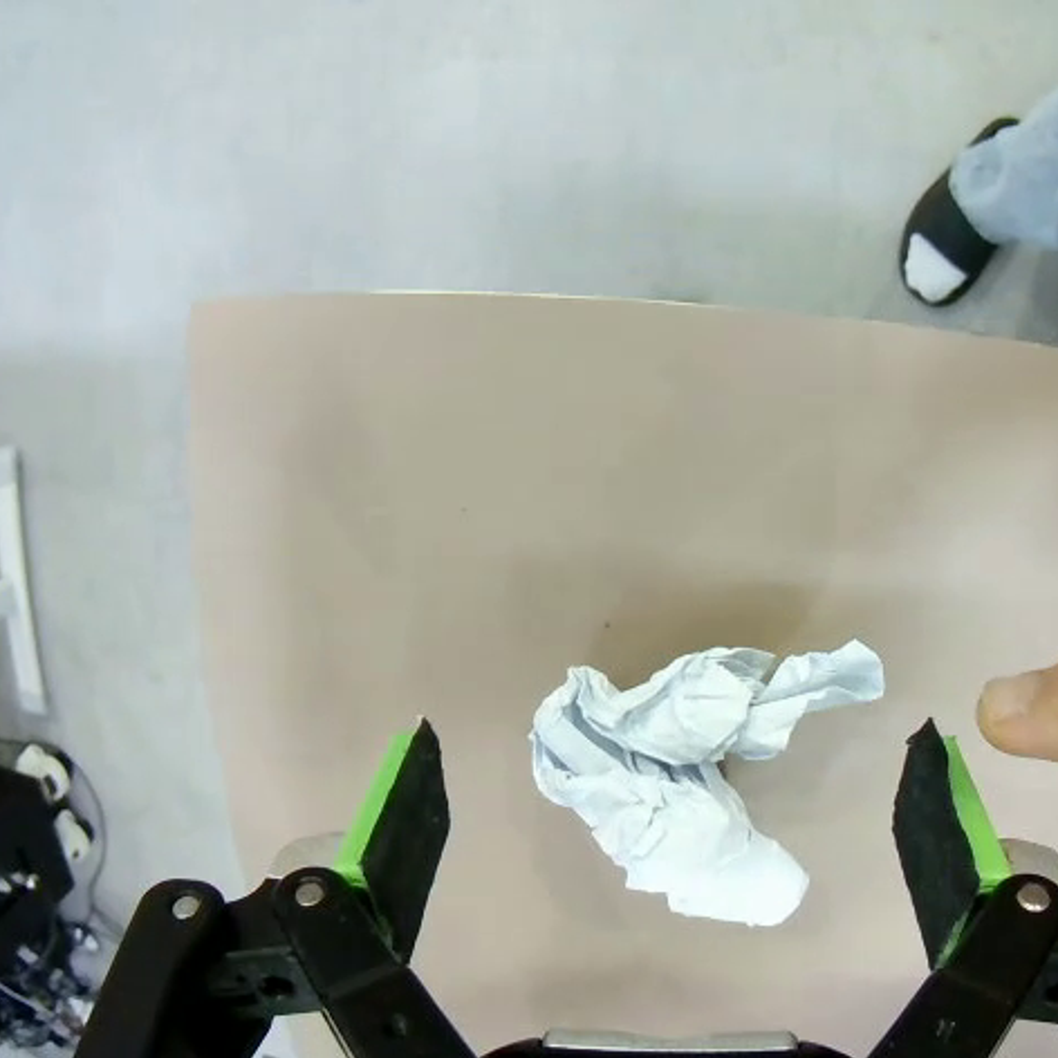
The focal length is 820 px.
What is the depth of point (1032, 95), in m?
0.860
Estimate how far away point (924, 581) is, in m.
0.173
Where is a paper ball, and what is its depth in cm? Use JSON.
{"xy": [678, 783], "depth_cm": 15.0}
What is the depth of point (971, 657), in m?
0.178
